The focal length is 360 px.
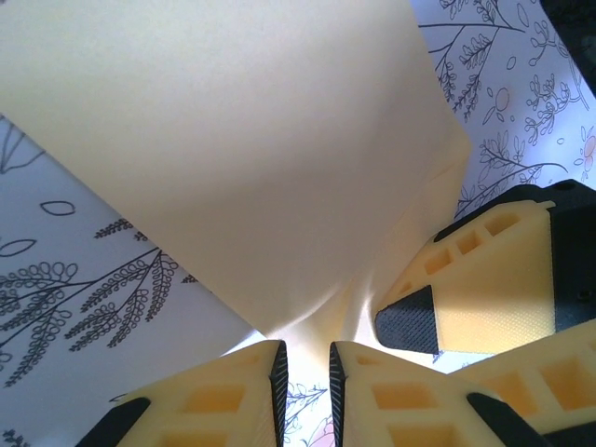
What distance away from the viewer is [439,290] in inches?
4.57

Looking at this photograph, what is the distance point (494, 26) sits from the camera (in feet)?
0.424

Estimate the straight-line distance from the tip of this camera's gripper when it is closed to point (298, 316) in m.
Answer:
0.018

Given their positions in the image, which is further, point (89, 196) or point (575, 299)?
point (575, 299)

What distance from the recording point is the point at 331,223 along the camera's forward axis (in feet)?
0.358

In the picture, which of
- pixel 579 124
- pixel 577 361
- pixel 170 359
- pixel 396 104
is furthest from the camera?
pixel 579 124

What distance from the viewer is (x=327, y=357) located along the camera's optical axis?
121 mm

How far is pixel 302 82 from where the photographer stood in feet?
0.305

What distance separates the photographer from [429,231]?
13.6 cm

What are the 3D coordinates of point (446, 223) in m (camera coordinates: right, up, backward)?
(0.056, 0.000, -0.140)

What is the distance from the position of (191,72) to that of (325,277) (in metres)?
0.068

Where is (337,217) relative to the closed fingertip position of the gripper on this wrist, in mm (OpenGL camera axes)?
(9, 36, -16)

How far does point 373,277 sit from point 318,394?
44mm

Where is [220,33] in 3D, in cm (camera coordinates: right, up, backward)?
(-1.8, 4.2, -7.9)

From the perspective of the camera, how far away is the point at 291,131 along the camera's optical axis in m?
0.095

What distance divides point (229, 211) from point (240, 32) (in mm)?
42

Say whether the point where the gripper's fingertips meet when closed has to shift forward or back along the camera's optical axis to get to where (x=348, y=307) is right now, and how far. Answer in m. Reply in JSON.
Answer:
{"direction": "forward", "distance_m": 0.027}

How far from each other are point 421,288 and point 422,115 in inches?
2.23

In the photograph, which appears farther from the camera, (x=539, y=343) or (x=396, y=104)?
(x=396, y=104)

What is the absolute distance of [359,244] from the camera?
0.117 metres

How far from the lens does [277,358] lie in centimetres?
7.8

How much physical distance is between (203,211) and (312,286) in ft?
0.138

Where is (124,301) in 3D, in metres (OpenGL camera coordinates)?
(-0.040, -0.017, -0.081)

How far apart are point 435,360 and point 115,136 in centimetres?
14.9

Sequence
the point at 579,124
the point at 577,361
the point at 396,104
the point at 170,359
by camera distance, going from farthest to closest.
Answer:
the point at 579,124, the point at 396,104, the point at 170,359, the point at 577,361

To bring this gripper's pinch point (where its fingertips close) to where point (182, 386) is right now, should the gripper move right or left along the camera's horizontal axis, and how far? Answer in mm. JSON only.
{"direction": "left", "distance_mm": 24}

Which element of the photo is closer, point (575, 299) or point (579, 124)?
point (575, 299)
